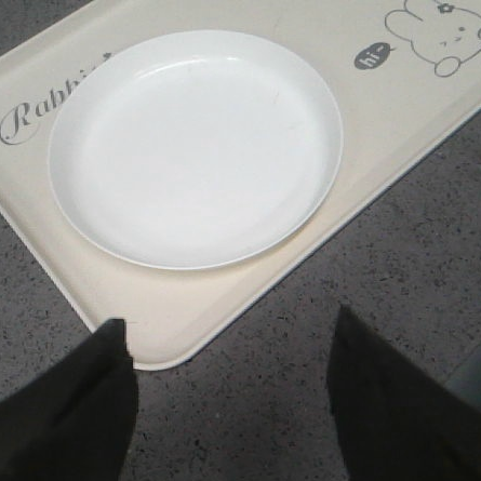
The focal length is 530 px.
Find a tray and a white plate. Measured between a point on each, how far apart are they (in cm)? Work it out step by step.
Tray: pixel (410, 67), depth ≈ 36.6 cm
White plate: pixel (196, 148), depth ≈ 34.8 cm
Gap across the image ≈ 15.7 cm
Depth gap = 36.6 - 34.8 = 1.8 cm
Distance = √(gap across the image² + depth gap²) = √(15.7² + 1.8²) = 15.8 cm
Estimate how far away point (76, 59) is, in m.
0.398
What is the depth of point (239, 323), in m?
0.292
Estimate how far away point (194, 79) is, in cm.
37.5
